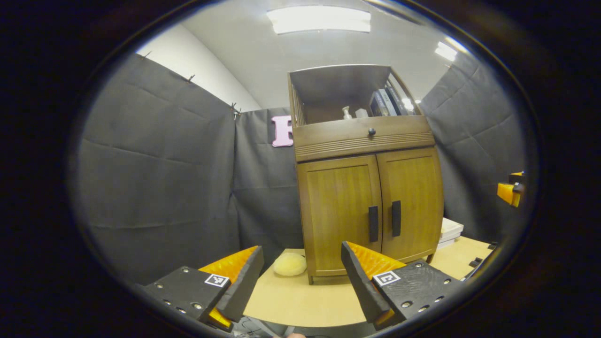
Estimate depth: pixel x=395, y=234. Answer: ~352 millimeters.
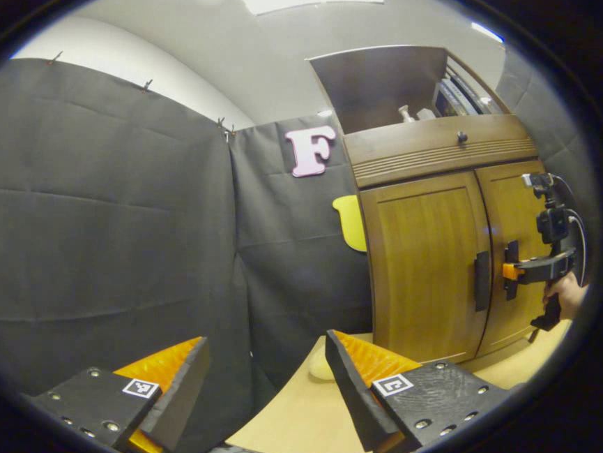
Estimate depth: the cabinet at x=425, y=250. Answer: ~430 millimeters.
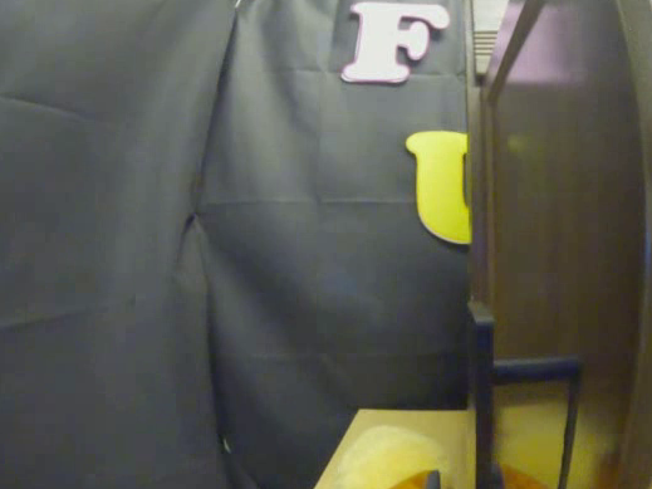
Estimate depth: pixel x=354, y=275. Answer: ~927 millimeters.
